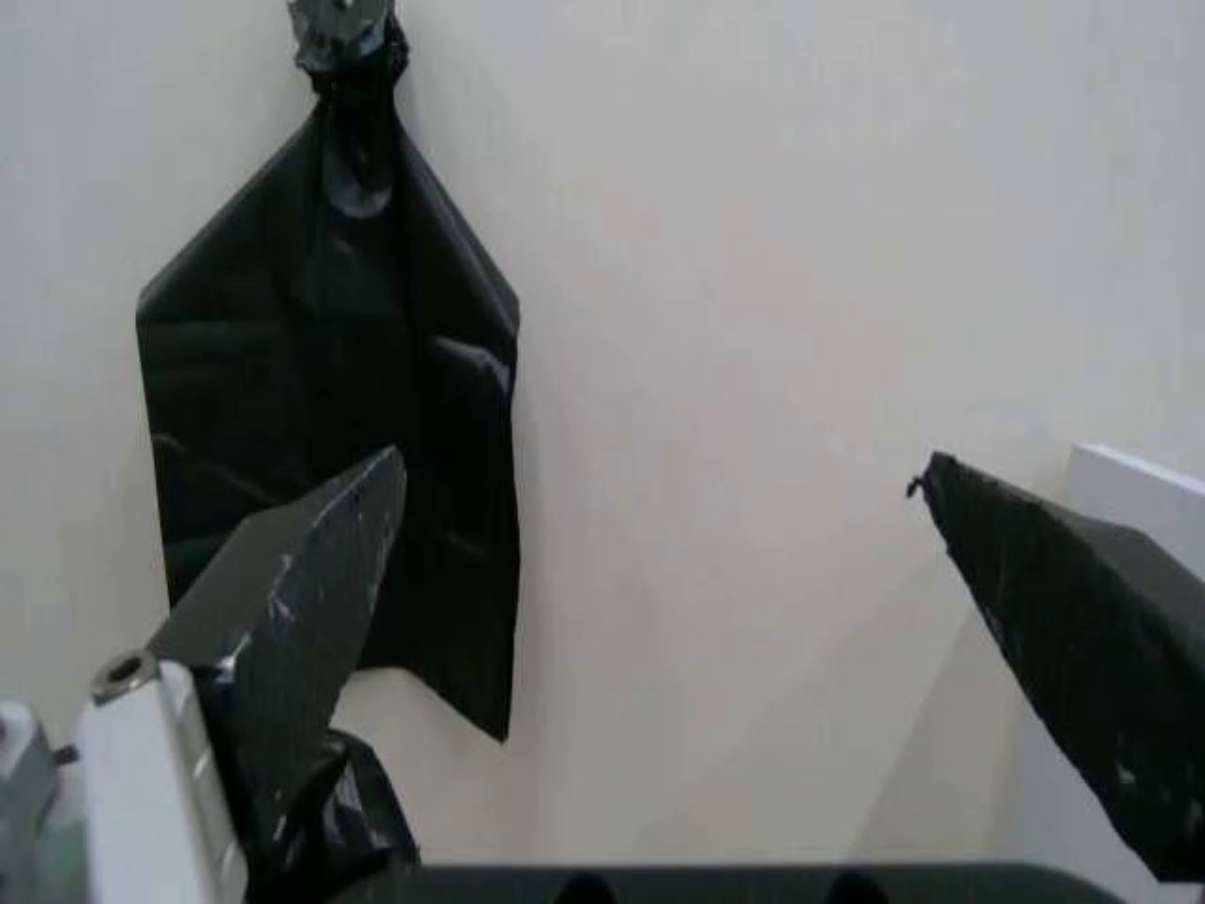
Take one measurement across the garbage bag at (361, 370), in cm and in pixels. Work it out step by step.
True size ≈ 26.0 cm
Edges: (144, 370), (514, 370)
Size in pixels = 514 − 144 = 370 px
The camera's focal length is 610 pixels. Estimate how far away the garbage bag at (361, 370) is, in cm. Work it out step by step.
Distance = focal length × true size ÷ size in pixels = 610 × 26.0 ÷ 370 = 42.9 cm
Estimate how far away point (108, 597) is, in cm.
51.7
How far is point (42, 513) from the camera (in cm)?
50.2
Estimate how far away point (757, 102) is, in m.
0.467
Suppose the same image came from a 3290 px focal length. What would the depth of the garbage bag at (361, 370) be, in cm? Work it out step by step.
Distance = focal length × true size ÷ size in pixels = 3290 × 26.0 ÷ 370 = 231.2 cm
